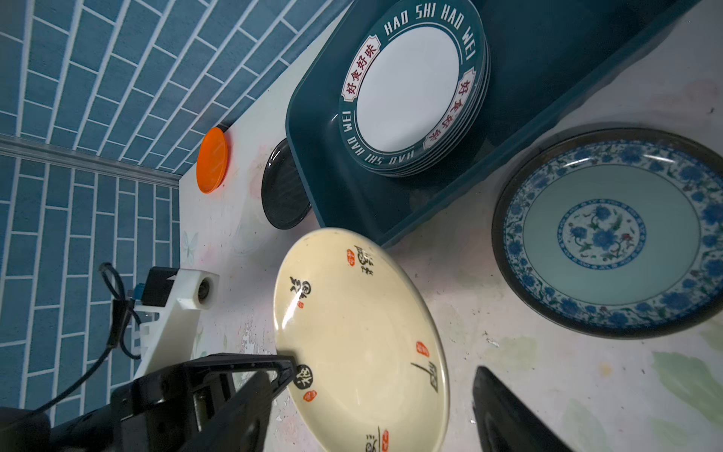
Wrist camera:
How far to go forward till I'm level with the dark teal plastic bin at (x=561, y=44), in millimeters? ~221 mm
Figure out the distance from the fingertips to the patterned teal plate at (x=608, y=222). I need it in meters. ~0.236 m
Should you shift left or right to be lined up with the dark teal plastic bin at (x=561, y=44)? Right
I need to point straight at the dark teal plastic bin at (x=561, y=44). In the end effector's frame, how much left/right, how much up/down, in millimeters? Right 182 mm and up 130 mm
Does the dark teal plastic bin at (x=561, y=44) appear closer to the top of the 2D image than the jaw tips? Yes
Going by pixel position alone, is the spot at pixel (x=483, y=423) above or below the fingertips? Below
